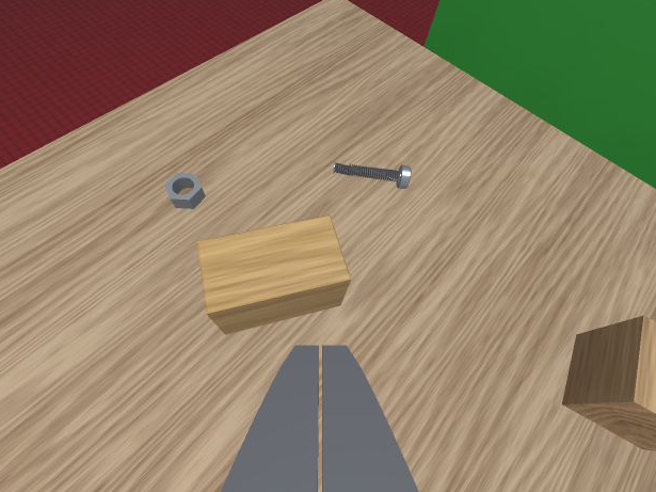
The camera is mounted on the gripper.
**Question:** How far into the scene is the block at 272,273, counting from the camera? I need it in cm. Tell me briefly.
**Answer:** About 14.8 centimetres.

**Question:** For this image, determine the depth of the cube at 623,381. I need it in cm. Tell me briefly.
**Answer:** Around 14.6 centimetres.

**Question:** How far back from the lens is the bolt at 378,174? I need it in cm. Tell me briefly.
**Answer:** Looks like 21.9 centimetres.

**Question:** depth check: pixel 320,274 vs the nut at 182,184, which is farther
Answer in a sentence.
**Answer:** The nut at 182,184, it's more distant.

